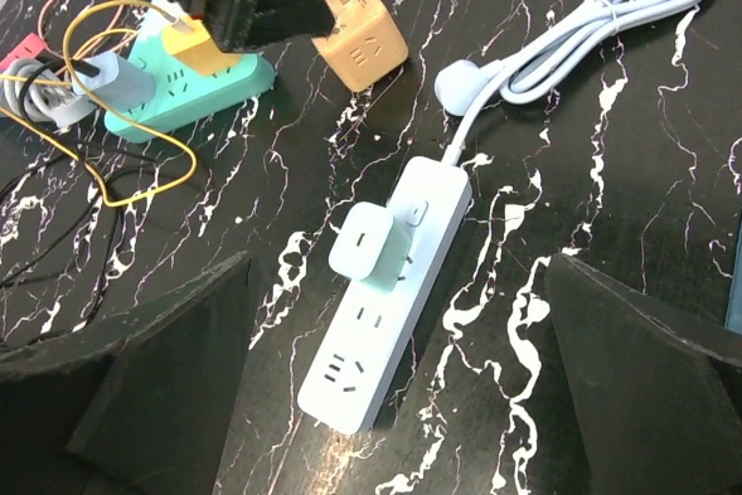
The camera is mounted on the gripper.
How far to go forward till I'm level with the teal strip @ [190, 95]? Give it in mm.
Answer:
~252 mm
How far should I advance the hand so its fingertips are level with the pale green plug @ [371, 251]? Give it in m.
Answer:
~0.070 m
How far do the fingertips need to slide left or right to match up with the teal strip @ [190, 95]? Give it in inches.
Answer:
7.0 in left
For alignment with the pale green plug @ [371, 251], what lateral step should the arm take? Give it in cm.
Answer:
1.8 cm left
